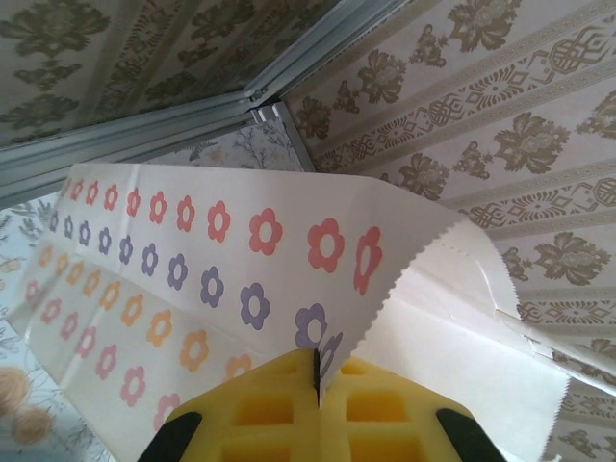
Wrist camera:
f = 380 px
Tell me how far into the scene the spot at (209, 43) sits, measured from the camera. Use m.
0.381 m
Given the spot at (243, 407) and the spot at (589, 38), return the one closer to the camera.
the spot at (243, 407)
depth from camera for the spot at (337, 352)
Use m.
0.084 m
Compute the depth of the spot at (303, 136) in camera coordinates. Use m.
0.616 m
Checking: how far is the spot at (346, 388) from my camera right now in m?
0.071 m
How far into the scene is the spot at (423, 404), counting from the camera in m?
0.065 m
